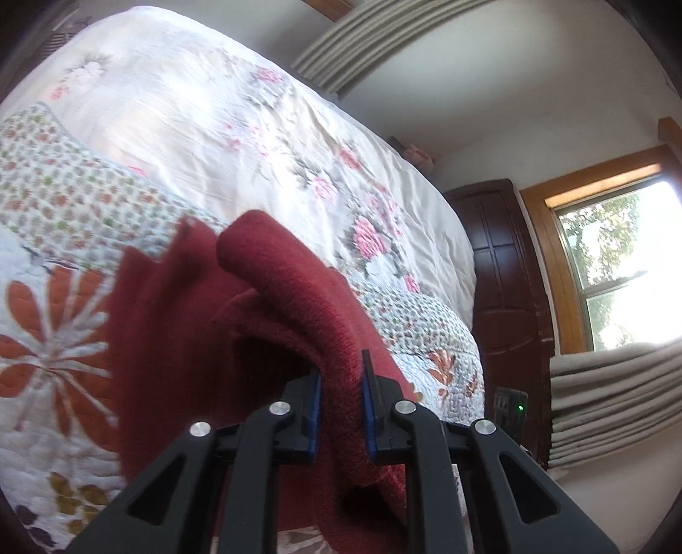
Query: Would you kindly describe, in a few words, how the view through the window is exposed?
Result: Very bright and partly overexposed.
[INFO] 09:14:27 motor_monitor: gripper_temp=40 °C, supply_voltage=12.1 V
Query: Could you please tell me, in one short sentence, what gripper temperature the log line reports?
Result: The log line reports a gripper temperature of 40 °C.
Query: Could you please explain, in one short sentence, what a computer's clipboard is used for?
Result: A clipboard temporarily holds copied or cut data so that it can be pasted elsewhere.
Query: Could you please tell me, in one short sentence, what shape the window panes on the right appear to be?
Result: The window panes appear to be four-sided, roughly rectangular.
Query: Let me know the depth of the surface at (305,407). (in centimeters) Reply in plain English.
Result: Its depth is about 7 cm.
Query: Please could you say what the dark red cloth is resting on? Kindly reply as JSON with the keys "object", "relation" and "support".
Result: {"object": "dark red cloth", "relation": "on", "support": "bed"}
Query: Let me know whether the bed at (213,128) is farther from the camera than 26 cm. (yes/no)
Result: yes
